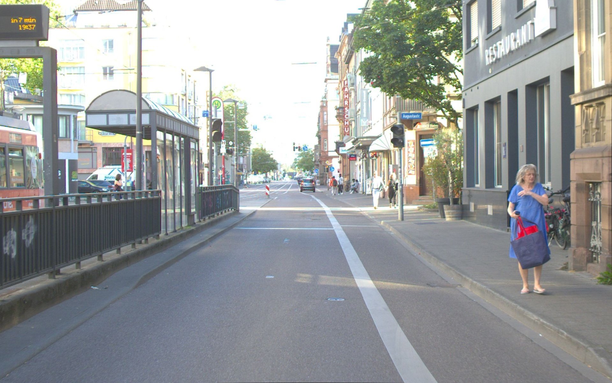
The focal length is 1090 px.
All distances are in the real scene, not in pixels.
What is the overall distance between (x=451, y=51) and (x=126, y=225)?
110ft

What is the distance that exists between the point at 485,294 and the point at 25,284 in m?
6.49

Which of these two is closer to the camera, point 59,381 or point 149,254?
point 59,381

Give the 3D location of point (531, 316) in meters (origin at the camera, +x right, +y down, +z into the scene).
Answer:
(2.53, 1.42, 12.15)

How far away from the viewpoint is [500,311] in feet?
42.4

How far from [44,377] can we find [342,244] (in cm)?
1563

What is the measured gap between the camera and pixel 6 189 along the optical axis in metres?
28.8

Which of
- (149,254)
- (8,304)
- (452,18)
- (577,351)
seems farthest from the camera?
(452,18)

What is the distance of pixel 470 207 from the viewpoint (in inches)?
1322

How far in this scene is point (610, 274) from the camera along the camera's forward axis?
15258 mm

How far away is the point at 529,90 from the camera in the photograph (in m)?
24.9

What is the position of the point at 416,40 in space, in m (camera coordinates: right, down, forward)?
(4.34, -5.65, 42.28)

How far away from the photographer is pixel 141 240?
1767cm

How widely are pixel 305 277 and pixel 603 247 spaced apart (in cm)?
442

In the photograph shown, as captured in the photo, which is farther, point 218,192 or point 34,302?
point 218,192

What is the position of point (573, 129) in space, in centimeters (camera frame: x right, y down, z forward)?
(517, -111, 2092)

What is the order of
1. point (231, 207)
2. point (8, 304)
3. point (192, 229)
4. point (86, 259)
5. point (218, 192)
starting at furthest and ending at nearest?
1. point (231, 207)
2. point (218, 192)
3. point (192, 229)
4. point (86, 259)
5. point (8, 304)

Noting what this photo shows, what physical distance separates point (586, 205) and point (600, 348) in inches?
277

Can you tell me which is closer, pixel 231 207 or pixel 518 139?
pixel 518 139

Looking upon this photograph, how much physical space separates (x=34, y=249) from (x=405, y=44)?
1266 inches

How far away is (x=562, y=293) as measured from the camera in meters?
13.5

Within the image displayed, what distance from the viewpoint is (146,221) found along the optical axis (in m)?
18.3

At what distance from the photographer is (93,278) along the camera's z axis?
44.2 ft
